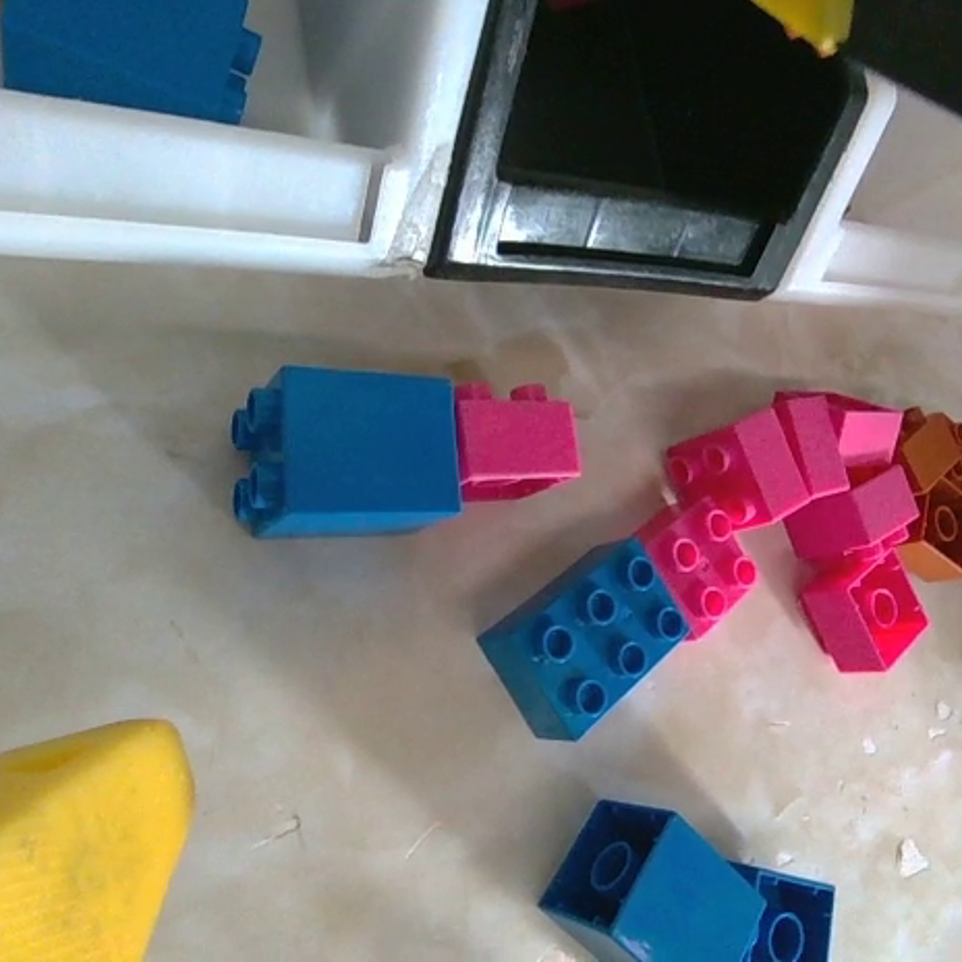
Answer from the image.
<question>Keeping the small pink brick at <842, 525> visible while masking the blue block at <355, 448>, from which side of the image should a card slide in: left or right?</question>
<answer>left</answer>
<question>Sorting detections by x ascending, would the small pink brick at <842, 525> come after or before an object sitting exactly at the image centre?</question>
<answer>after</answer>
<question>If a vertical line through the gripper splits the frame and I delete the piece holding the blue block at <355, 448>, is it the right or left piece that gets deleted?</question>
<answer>left</answer>
